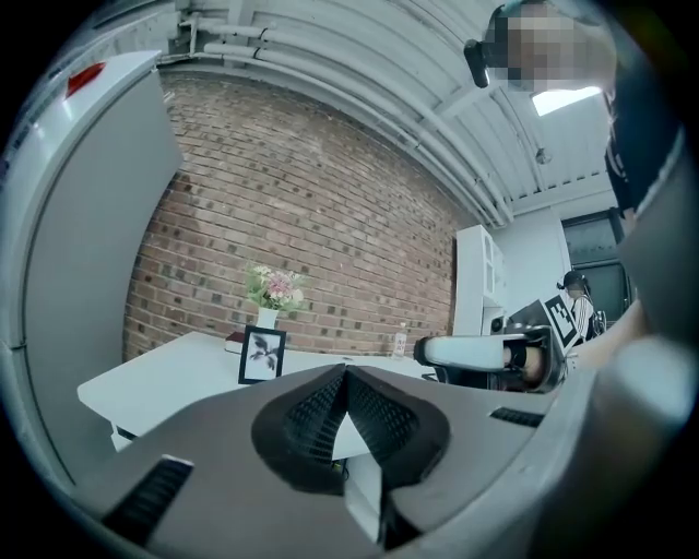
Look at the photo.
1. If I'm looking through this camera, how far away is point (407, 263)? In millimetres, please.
About 1172 mm
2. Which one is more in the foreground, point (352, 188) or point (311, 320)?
Point (311, 320)
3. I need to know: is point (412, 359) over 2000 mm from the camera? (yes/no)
No
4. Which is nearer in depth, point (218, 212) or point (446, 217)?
Point (218, 212)
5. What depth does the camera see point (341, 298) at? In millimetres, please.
About 904 mm
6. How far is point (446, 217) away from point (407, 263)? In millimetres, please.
About 858 mm
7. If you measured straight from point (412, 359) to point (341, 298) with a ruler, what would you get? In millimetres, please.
About 621 mm
